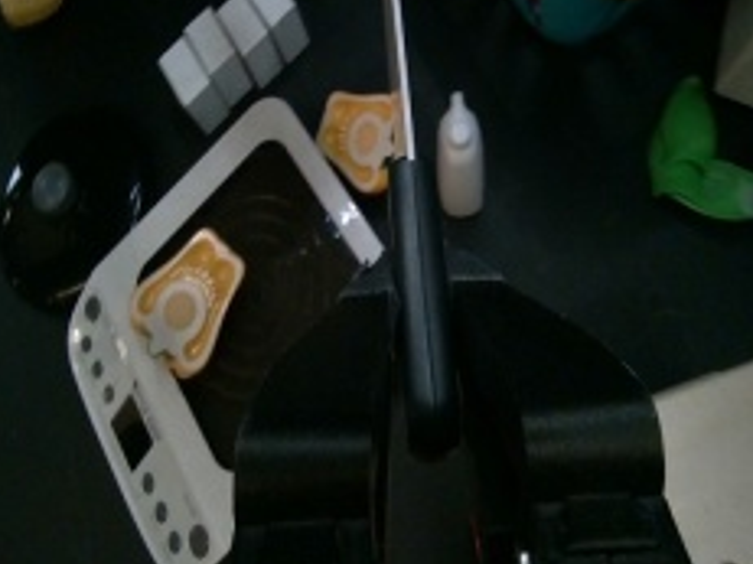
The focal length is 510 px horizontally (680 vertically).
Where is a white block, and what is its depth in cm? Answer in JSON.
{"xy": [180, 66], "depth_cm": 32.6}
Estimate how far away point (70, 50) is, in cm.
38.6
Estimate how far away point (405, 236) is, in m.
0.117
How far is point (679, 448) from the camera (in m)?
0.178
